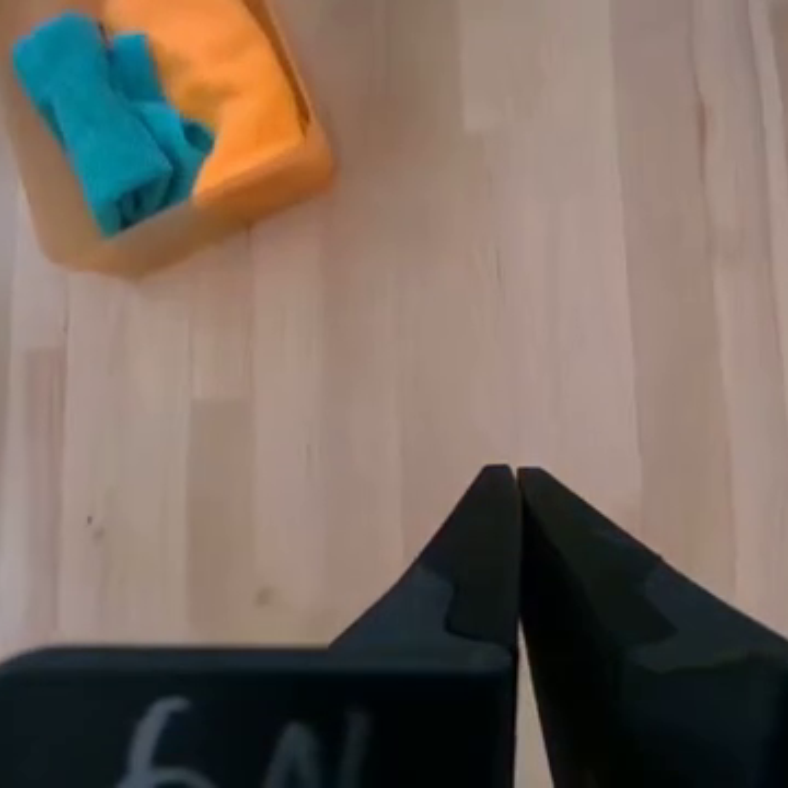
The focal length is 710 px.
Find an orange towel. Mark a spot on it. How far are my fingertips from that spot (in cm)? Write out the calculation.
Where the fingertips would meet: at (503, 517), depth ~ 10.9 cm
Orange towel: at (226, 86), depth ~ 43.9 cm
Forward = object depth - fingertip depth = 43.9 - 10.9 = 33.0 cm
Right of the fingertips ~ -13.9 cm
Down from the fingertips ~ -21.0 cm
Total distance = sqrt(forward**2 + right**2 + down**2) = sqrt(33.0**2 + (-13.9)**2 + (-21.0)**2) = 41.5 cm
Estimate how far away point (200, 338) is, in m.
0.47
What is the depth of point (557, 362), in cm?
42.4
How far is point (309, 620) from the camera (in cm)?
42.8
